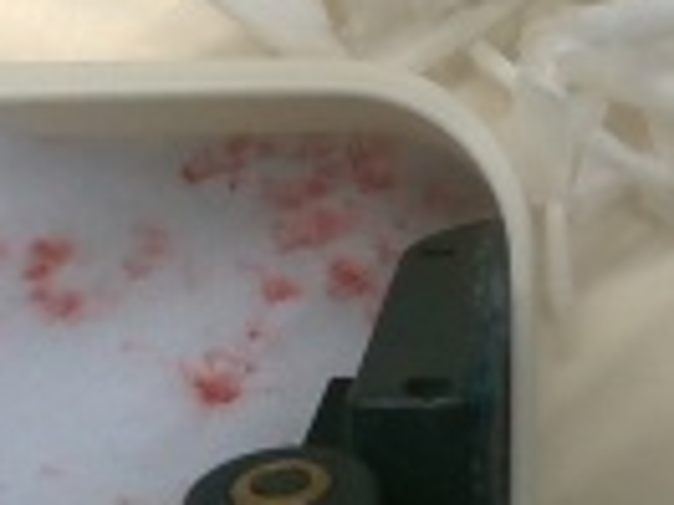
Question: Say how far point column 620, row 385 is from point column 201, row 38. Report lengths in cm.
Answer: roughly 5.1 cm

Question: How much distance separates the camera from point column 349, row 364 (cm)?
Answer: roughly 11.2 cm

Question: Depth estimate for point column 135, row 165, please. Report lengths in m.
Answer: roughly 0.120 m

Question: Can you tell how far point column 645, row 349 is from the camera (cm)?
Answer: roughly 9.5 cm

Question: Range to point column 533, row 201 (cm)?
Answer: roughly 9.8 cm

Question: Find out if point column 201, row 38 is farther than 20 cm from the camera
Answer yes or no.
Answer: no

